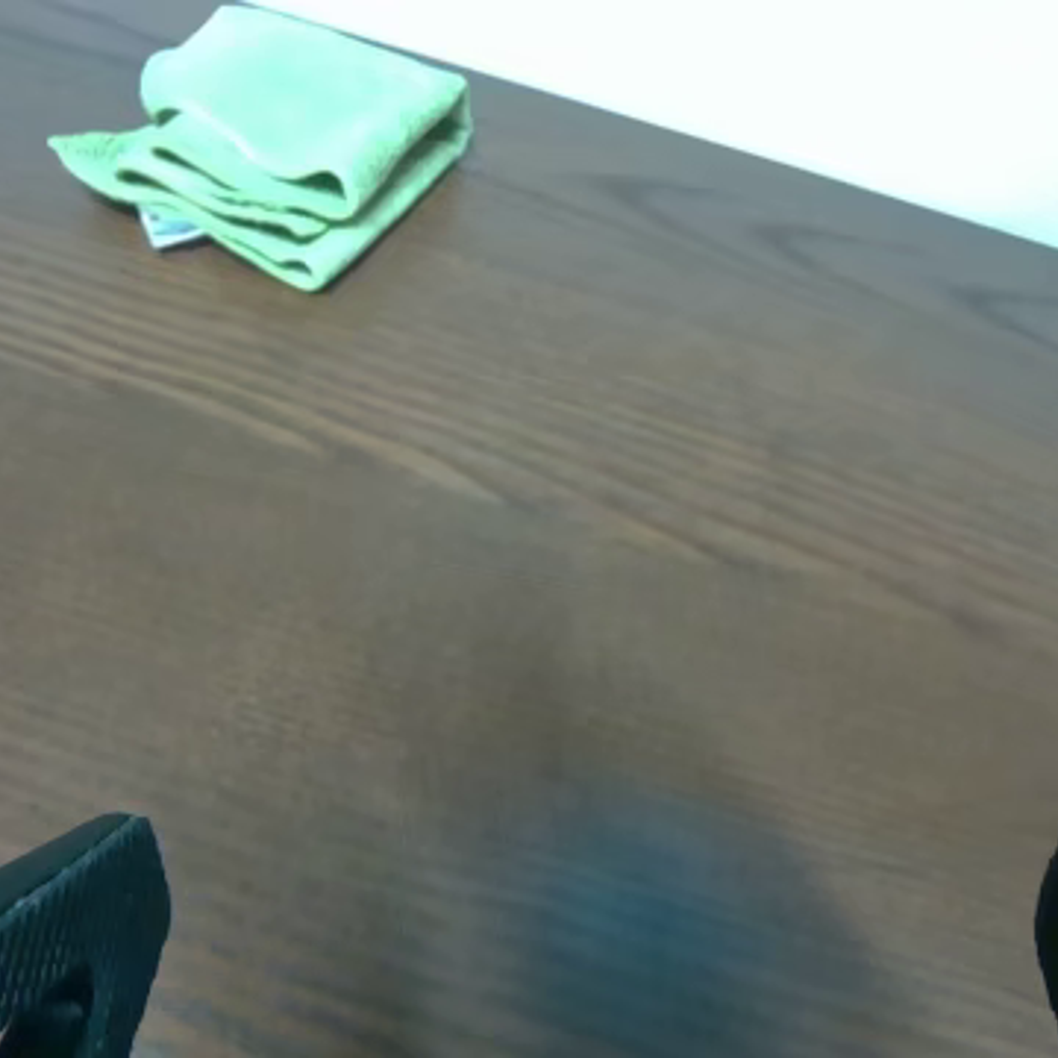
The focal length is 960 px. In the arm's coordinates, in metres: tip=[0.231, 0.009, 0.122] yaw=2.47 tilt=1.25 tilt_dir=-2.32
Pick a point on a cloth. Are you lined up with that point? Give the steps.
Cloth: pixel (304, 133)
Spot straight below the gripper: below the picture
Error right in the picture ≈ -0.100 m
Error up in the picture ≈ 0.351 m
Picture right, in the arm's axes = (cos(yaw), sin(yaw)) = (cos(2.47), sin(2.47)) = (-0.783, 0.622)
Picture up, in the arm's axes = (-sin(yaw), cos(yaw)) = (-0.622, -0.783)
Move = error right × picture right + error up × picture up = -0.100 × (-0.783, 0.622) + 0.351 × (-0.622, -0.783) = (-0.140, -0.337) m
Goal = tip + move = (0.231, 0.009) + (-0.140, -0.337) = (0.091, -0.328) m
Distance to move = √((-0.140)² + (-0.337)²) = 0.365 m
Lined up (within 0.02 m)? 0.365 ≥ 0.02, so no
